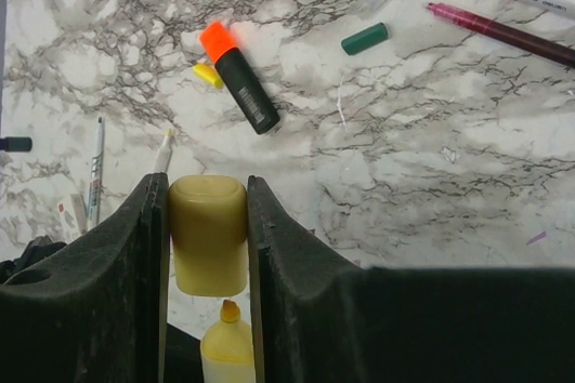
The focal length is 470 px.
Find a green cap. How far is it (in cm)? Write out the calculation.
Position in the image: (363, 40)
Edges: (343, 49), (386, 29)
Span in pixels = sqrt((386 - 343)^2 + (49 - 29)^2) = 47 px
True span: about 3.2 cm
Distance from the camera = focal length * true span / span in pixels = 470 * 3.2 / 47 = 32.0 cm
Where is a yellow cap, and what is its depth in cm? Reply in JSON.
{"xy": [206, 73], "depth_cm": 41.8}
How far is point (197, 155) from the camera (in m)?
0.43
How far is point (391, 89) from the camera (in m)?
0.32
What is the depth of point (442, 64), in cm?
30.1
